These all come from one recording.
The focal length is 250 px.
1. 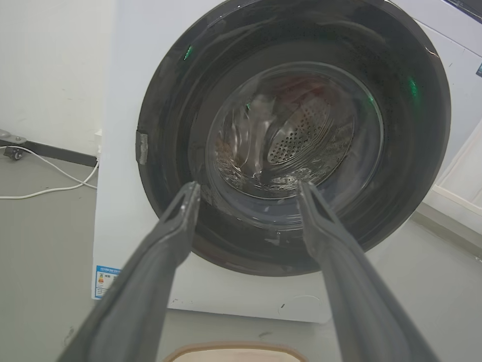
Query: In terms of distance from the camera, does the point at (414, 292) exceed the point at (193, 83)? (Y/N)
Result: Y
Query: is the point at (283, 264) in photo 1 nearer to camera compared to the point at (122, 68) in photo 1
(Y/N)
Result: N
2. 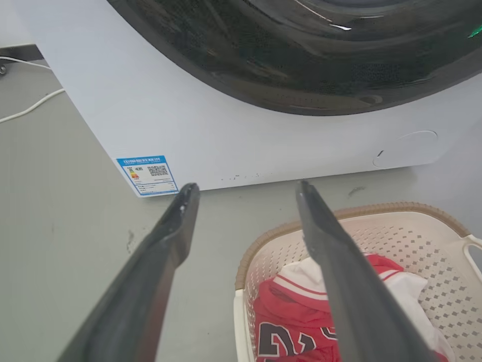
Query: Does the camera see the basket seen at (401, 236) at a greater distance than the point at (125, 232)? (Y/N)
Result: N
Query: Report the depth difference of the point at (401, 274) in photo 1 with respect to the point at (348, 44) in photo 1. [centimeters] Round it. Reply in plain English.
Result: It's 77 cm farther away.
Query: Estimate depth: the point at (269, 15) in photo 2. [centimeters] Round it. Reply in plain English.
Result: It's about 22 cm away.
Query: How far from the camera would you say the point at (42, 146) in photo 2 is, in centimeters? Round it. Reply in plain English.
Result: Around 61 cm.
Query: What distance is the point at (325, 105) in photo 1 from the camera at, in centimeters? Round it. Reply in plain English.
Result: About 41 cm.
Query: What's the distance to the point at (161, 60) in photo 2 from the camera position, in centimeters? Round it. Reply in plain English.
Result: Its depth is about 25 cm.
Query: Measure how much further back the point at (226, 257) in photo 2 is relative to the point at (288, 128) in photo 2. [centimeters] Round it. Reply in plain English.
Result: 8 cm farther.
